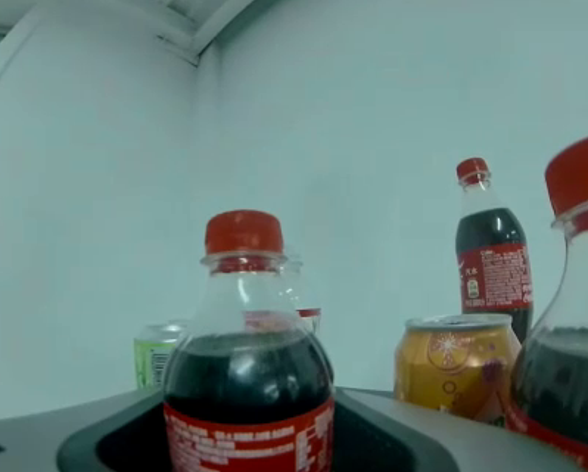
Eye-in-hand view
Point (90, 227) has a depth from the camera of 0.58 meters.
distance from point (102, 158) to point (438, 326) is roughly 1.03 meters
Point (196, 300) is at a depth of 0.85 meters.
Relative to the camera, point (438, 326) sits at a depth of 0.09 meters.
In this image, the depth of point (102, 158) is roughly 0.66 meters.
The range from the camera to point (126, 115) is 0.78 meters.
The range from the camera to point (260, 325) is 0.06 meters.
